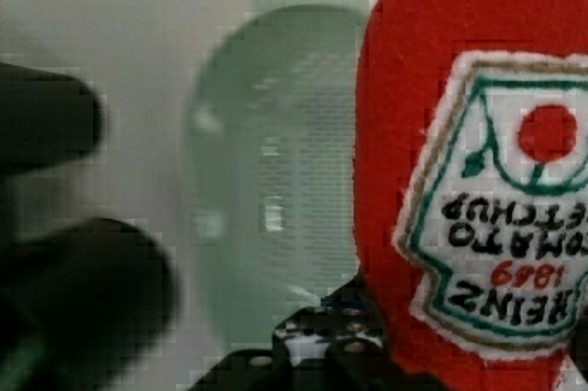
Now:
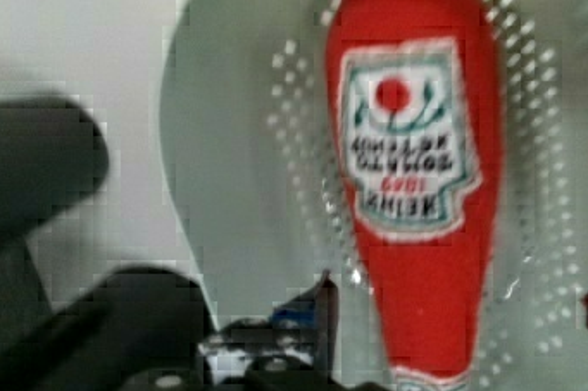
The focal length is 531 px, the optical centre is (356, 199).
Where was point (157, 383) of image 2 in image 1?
on the gripper
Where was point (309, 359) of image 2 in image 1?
on the gripper
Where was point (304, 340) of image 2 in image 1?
on the gripper
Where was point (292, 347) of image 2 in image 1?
on the gripper
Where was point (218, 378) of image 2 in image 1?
on the gripper
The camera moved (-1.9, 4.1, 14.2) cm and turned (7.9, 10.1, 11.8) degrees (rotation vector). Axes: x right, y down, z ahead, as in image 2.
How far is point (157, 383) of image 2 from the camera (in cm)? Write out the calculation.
In image 1: it moves with the camera, so can't triangulate
Estimated depth ≈ 9.6 cm
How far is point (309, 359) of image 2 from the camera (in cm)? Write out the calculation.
In image 1: it moves with the camera, so can't triangulate
Estimated depth ≈ 11.0 cm
